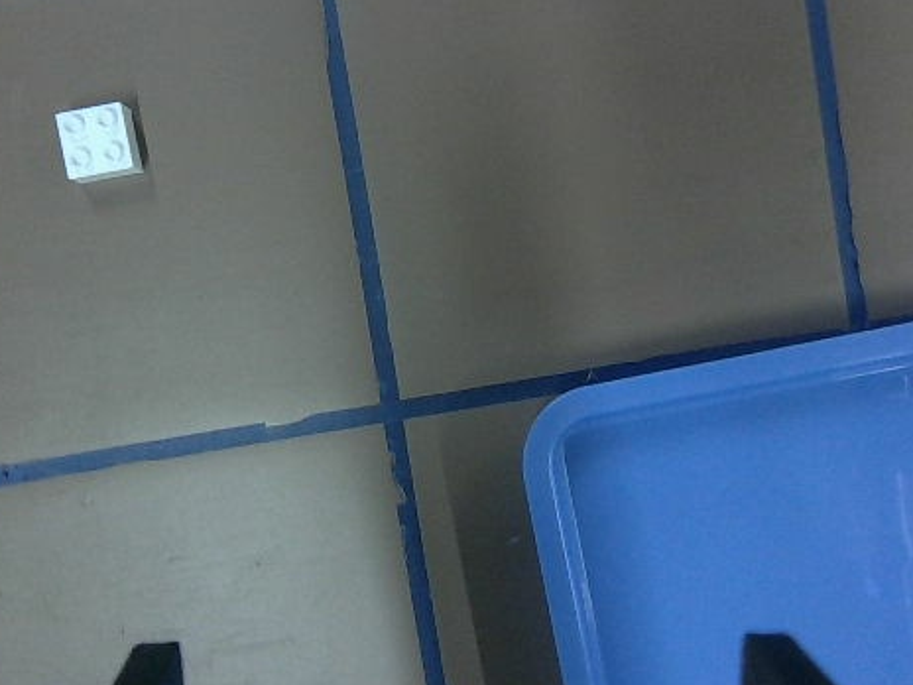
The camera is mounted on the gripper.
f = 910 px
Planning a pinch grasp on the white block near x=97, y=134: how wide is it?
From the image, the width of the white block near x=97, y=134 is estimated at 3.5 cm.
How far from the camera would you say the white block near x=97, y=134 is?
The estimated depth of the white block near x=97, y=134 from the camera is 43.4 cm.
